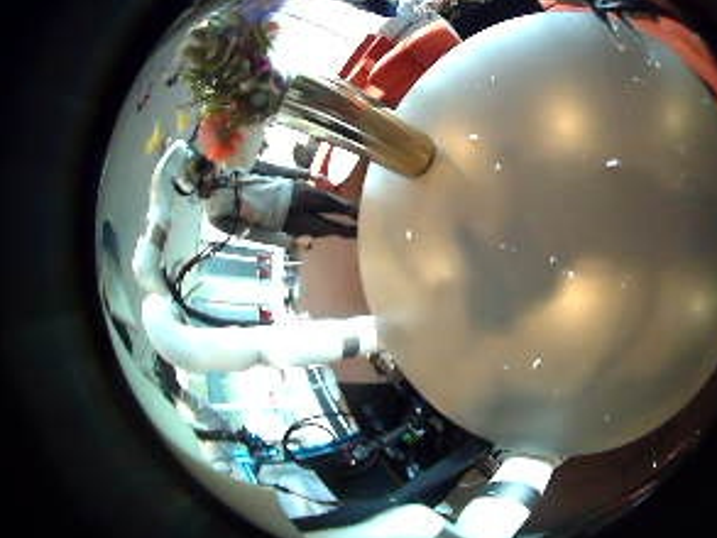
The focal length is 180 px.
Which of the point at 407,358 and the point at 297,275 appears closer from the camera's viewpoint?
the point at 407,358

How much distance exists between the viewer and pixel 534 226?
0.143 m

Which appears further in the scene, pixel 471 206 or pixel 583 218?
pixel 471 206

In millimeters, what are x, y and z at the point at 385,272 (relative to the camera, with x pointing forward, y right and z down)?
(409, 58, 9)

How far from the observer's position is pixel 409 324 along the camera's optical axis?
1.111 ft

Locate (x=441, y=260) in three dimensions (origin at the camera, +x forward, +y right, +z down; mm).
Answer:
(273, 131, -11)

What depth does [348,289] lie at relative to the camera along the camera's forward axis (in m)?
2.327

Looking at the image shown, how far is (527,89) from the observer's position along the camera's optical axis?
10.7 centimetres

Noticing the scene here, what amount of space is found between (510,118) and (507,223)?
174 mm

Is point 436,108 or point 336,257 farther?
point 336,257

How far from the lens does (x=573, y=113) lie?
0.062 meters

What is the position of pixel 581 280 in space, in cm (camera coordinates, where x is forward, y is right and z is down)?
(9.8, 22.3, 2.6)

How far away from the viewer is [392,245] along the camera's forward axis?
1.275 ft

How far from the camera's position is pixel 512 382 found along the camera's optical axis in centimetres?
16.6

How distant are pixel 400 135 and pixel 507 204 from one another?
205 mm

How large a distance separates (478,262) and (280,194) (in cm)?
117.1

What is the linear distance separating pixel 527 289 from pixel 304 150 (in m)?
5.140

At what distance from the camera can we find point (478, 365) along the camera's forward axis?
0.213 meters

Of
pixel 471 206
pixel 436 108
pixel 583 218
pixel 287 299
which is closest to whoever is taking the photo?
pixel 583 218

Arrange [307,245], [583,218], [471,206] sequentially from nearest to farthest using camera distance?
[583,218] < [471,206] < [307,245]

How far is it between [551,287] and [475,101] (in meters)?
0.341

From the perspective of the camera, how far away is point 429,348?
0.969ft

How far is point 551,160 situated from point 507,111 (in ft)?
0.395
